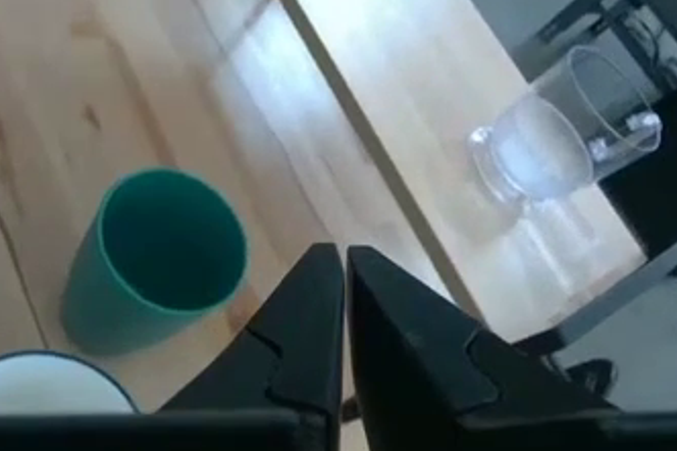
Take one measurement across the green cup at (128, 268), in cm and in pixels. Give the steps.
True span ≈ 10.3 cm
Opposite edges: (64, 308), (229, 206)
Span in the image = √((229 − 64)² + (308 − 206)²) = 194 px
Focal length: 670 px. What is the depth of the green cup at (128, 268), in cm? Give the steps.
Depth = focal length × true span / span in the image = 670 × 10.3 / 194 = 35.6 cm
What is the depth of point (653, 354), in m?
2.281
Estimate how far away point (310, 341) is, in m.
0.071
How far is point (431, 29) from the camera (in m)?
0.477
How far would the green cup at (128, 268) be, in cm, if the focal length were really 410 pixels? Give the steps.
Depth = focal length × true span / span in the image = 410 × 10.3 / 194 = 21.8 cm
